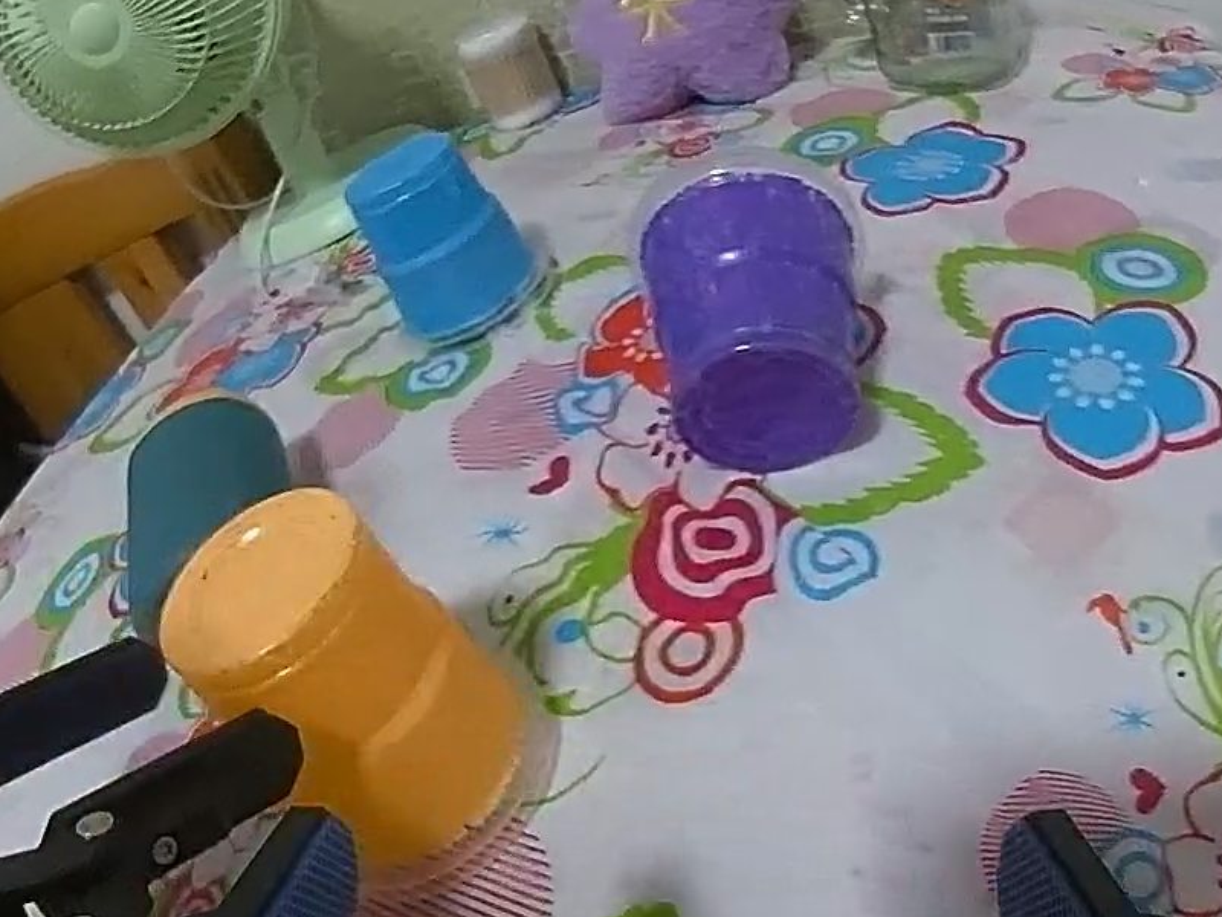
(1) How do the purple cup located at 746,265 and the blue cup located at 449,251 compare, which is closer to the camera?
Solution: purple cup
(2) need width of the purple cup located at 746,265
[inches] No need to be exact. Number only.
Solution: 2
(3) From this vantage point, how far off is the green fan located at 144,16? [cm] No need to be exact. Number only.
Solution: 41
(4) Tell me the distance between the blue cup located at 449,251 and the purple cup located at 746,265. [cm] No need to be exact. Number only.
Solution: 16
